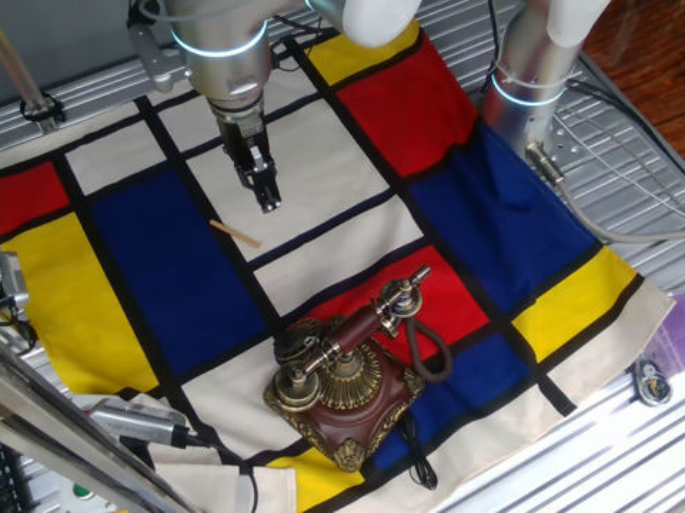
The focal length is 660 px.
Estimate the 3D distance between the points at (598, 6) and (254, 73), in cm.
51.3
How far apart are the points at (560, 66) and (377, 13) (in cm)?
49.1
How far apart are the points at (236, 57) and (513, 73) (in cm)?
51.6
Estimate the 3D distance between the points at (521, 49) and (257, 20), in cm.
48.3
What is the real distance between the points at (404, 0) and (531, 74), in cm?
45.3
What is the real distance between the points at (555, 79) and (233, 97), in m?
0.548
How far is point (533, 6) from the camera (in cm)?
93.5
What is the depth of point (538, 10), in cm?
92.8
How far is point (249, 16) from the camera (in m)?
0.658
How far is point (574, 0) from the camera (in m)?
0.879
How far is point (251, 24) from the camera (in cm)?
67.2
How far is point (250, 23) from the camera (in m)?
0.669
